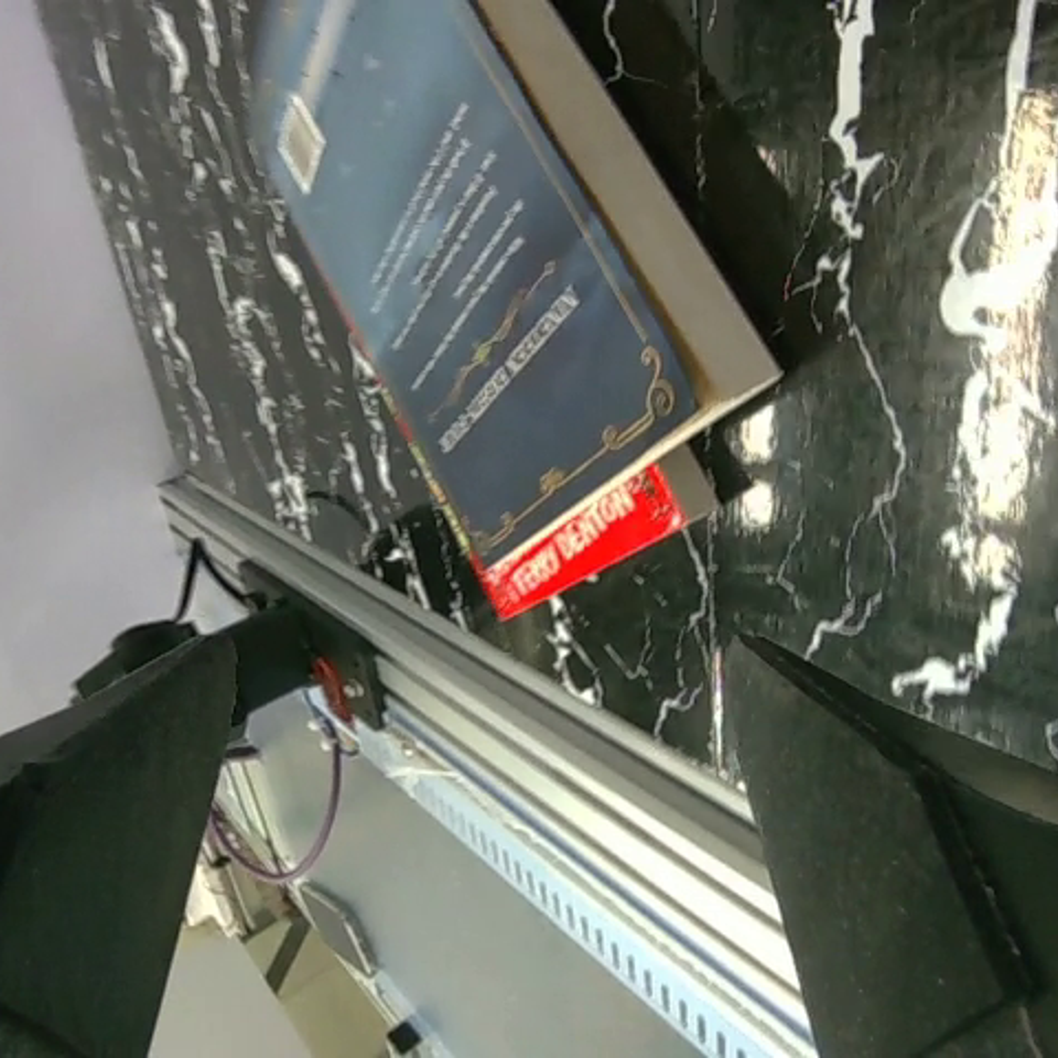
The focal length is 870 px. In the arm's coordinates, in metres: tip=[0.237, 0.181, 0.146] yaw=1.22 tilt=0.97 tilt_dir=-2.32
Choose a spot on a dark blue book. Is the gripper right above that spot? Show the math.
Dark blue book: pixel (461, 175)
Going straight down, the gripper lands at: (894, 452)
Error right in the image ≈ -0.127 m
Error up in the image ≈ 0.055 m
Image right, in the arm's axes = (cos(yaw), sin(yaw)) = (cos(1.22), sin(1.22)) = (0.344, 0.939)
Image up, in the arm's axes = (-sin(yaw), cos(yaw)) = (-0.939, 0.344)
Move = error right · image right + error up · image up = -0.127 · (0.344, 0.939) + 0.055 · (-0.939, 0.344) = (-0.095, -0.100) m
Goal = tip + move = (0.237, 0.181) + (-0.095, -0.100) = (0.142, 0.081) m
Distance to move = √((-0.095)² + (-0.100)²) = 0.138 m
Lined up (within 0.02 m)? 0.138 ≥ 0.02, so no
